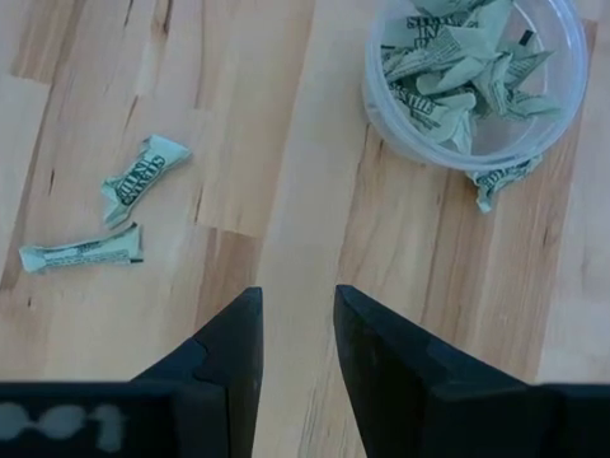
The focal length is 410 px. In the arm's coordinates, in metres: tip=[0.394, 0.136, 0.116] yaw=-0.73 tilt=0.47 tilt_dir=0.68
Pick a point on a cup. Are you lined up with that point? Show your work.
Cup: pixel (477, 78)
Where the gripper would land: (267, 293)
Error right in the image ≈ 0.094 m
Error up in the image ≈ 0.102 m
Image right, in the arm's axes = (cos(yaw), sin(yaw)) = (cos(-0.73), sin(-0.73)) = (0.745, -0.667)
Image up, in the arm's axes = (-sin(yaw), cos(yaw)) = (0.667, 0.745)
Move = error right × image right + error up × image up = 0.094 × (0.745, -0.667) + 0.102 × (0.667, 0.745) = (0.138, 0.013) m
Target = tip + move = (0.394, 0.136) + (0.138, 0.013) = (0.532, 0.149) m
Distance to move = √(0.138² + 0.013²) = 0.139 m
Lined up (within 0.02 m)? 0.139 ≥ 0.02, so no
